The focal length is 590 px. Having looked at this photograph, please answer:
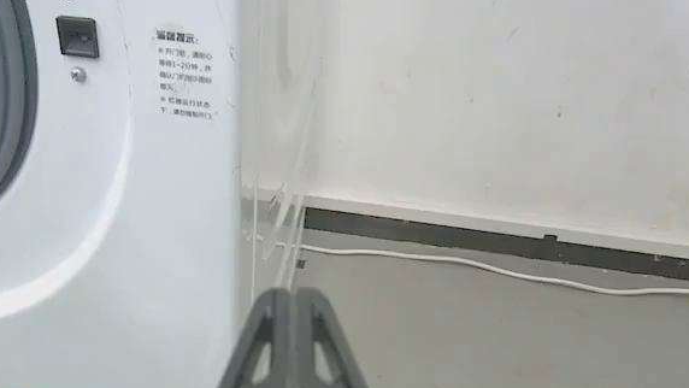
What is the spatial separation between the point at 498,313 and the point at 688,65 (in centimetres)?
40.5

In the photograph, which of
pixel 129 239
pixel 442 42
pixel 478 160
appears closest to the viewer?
pixel 129 239

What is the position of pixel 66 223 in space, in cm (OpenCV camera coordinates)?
(-19.6, 1.9, 39.8)

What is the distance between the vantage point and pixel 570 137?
0.886m

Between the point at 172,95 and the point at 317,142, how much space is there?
0.588 metres

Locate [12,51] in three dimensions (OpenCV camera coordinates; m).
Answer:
(-0.193, -0.084, 0.335)

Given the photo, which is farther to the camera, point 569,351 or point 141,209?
point 569,351

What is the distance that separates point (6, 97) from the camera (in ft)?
1.150

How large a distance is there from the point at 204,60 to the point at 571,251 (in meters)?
0.795

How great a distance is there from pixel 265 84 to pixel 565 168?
0.638 metres

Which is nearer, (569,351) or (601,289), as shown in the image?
(569,351)

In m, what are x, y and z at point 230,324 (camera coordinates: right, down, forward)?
(-0.082, 0.092, 0.408)

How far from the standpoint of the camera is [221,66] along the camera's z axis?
0.314 meters

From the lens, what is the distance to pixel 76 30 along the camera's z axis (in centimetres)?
32.9

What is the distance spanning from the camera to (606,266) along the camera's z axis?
3.193ft

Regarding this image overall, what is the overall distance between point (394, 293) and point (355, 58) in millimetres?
343

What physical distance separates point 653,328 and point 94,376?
0.792 metres

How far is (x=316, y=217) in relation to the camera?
3.185ft

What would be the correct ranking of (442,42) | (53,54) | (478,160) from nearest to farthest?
(53,54)
(442,42)
(478,160)

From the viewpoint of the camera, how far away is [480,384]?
76.3 centimetres

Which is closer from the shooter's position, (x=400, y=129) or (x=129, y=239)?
(x=129, y=239)

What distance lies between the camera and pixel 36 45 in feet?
1.105

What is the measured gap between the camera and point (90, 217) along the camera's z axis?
15.38 inches
